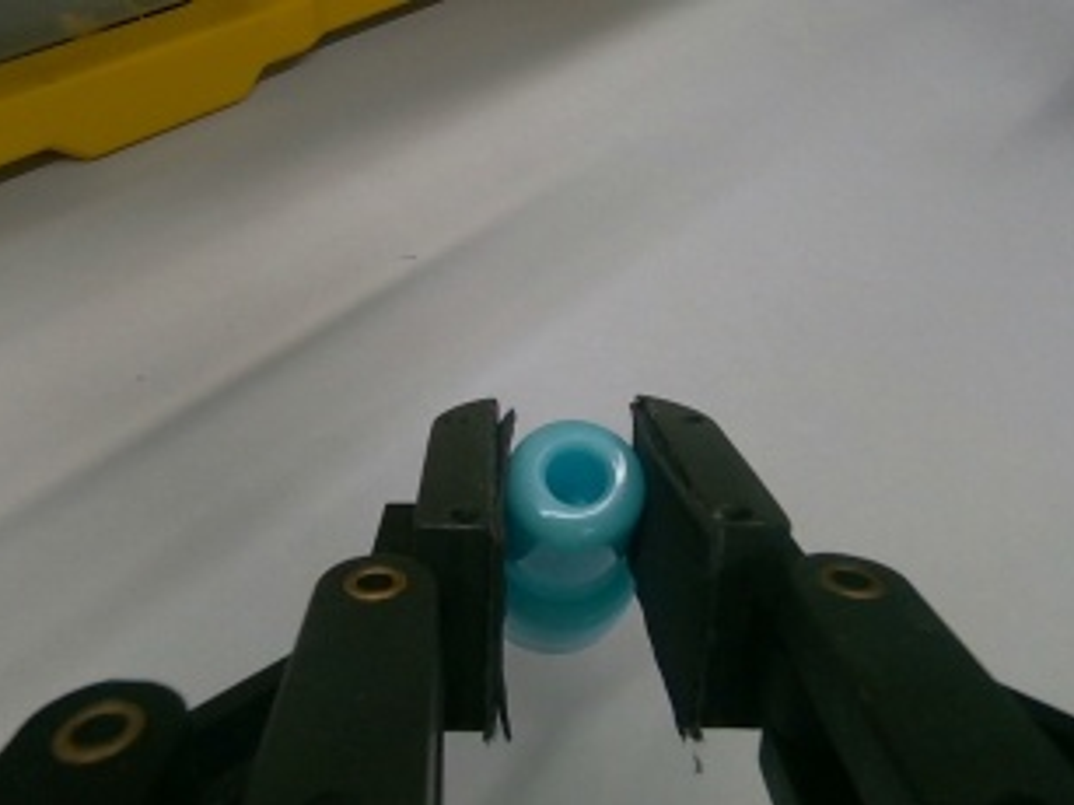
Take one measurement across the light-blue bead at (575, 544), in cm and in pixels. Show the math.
Actual size ≈ 2.9 cm
Edges: (575, 421), (575, 649)
Size in pixels = 649 - 421 = 228 px
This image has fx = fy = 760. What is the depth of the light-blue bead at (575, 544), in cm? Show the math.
Distance = focal length · actual size / size in pixels = 760 · 2.9 / 228 = 9.7 cm
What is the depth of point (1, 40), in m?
0.182
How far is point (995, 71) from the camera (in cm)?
27.8
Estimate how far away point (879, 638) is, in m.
0.062
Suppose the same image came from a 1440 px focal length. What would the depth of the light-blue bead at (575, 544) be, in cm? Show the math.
Distance = focal length · actual size / size in pixels = 1440 · 2.9 / 228 = 18.3 cm
